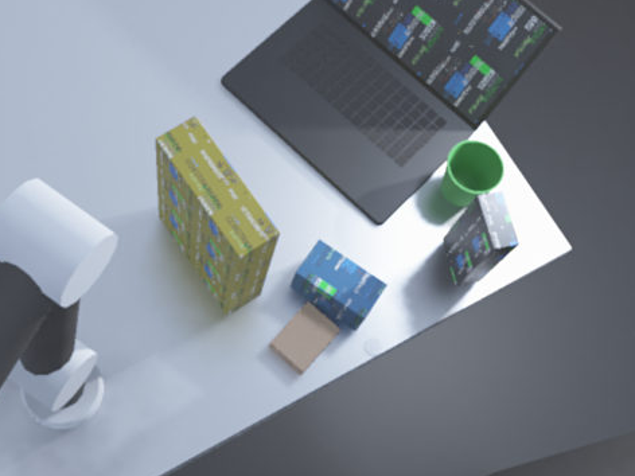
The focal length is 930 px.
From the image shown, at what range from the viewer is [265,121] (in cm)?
145.1

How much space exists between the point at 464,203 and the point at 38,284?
78.3 centimetres

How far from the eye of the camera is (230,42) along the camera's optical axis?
150.1 centimetres

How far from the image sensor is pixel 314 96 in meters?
1.476

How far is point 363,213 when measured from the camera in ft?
4.685

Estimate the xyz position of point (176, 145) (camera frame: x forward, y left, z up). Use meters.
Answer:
(1.130, 0.172, 0.113)

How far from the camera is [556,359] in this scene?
237.1 cm

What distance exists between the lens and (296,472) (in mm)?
2184

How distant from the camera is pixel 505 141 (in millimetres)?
2558

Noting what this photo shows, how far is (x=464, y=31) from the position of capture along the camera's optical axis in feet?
4.704

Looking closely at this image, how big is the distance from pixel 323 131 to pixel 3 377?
0.731 metres

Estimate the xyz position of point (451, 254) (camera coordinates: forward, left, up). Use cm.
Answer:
(141.2, -20.0, -2.5)

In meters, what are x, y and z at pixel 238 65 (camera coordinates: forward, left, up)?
(1.476, 0.125, 0.275)

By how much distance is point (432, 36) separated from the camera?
4.806 feet
